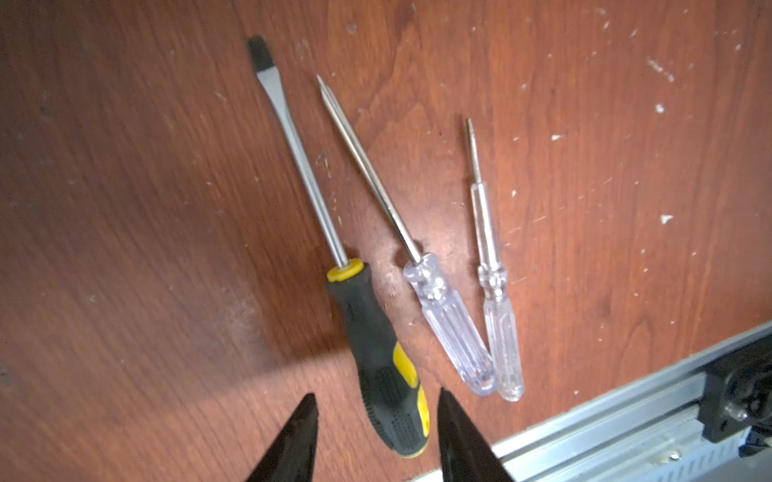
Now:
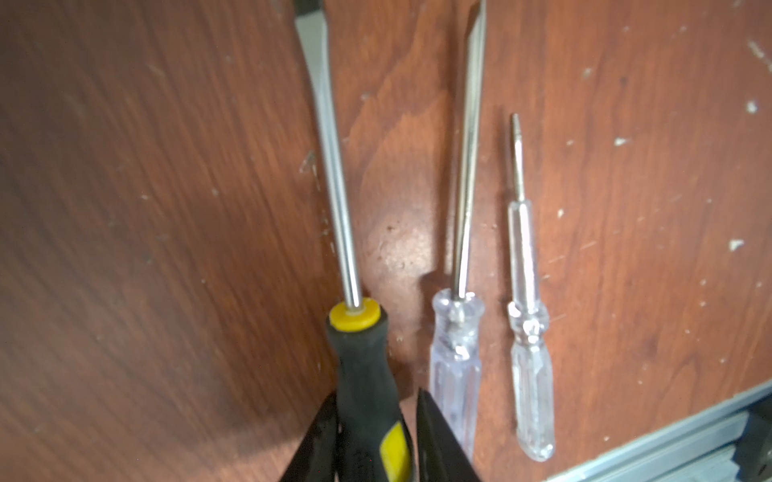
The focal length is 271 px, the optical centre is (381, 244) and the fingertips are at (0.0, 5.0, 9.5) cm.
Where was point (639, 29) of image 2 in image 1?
[560, 55]
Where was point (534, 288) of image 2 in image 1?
[496, 252]
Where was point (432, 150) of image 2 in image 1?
[411, 146]
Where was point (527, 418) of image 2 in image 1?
[499, 362]
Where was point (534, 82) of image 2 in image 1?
[484, 95]
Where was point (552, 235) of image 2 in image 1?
[509, 211]
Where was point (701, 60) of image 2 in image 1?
[612, 75]
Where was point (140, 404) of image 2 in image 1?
[197, 343]
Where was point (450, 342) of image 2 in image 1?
[425, 295]
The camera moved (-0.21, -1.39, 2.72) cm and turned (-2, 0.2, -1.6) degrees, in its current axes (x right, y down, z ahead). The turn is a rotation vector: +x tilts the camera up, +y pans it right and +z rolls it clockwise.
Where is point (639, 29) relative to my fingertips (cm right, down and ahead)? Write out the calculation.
Match in image 1: (560, 55)
Lens distortion: small
Corrected for the turn = (560, 55) rotated by (2, -0.2, 1.6) degrees = (569, 46)
Shift in x = 569 - 639 = -70 px
Pixels from centre = 569 - 381 = 188 px
Depth = (focal length * move right - pixels from centre * move ahead) / shift = (271 * (-0.21) - 188 * 2.72) / (-70) = (-56.91 - 511.36) / (-70) = -568.27 / (-70) = 8.1 cm
Right of the camera ≈ 7.8 cm
Down from the camera ≈ -6.1 cm
Offset = (right, down, depth) - fingertips = (7.8, -6.1, 8.1) - (0.0, 5.0, 9.5) = (7.8, -11.1, -1.4) cm
Would closing now pinch that exact spot? no
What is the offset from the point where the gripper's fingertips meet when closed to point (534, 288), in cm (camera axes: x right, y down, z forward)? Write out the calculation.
Match in image 1: (496, 252)
Lens distortion: small
Corrected for the turn = (496, 252) rotated by (2, -0.2, 1.6) degrees = (495, 246)
Shift in y = 246 - 288 = -42 px
Pixels from centre = 246 - 244 = 2 px
Depth = (focal length * move down - pixels from centre * move ahead) / shift = (271 * (-1.39) - 2 * 2.72) / (-42) = (-376.69 - 5.44) / (-42) = -382.13 / (-42) = 9.1 cm
Right of the camera = (x - centre x) * depth / focal length = (534 - 381) * 9.1 / 271 = 5.1 cm
Down from the camera = (y - centre y) * depth / focal length = (288 - 244) * 9.1 / 271 = 1.5 cm
Offset = (right, down, depth) - fingertips = (5.1, 1.5, 9.1) - (0.0, 5.0, 9.5) = (5.1, -3.5, -0.4) cm
Would closing now pinch that exact spot? no
